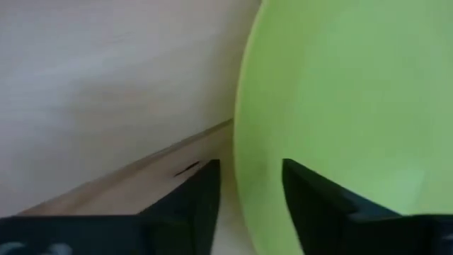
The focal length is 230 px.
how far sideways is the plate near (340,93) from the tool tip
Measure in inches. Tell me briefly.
About 2.0 inches to the right, I think.

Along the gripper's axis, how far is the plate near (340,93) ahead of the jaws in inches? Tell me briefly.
Still 1.2 inches.

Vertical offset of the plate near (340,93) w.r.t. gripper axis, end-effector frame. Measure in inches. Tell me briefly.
It's 1.2 inches up.

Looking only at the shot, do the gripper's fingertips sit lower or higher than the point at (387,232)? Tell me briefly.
The gripper's fingertips are higher in the shot.

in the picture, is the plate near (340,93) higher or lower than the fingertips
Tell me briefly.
The plate near (340,93) is higher in the picture.

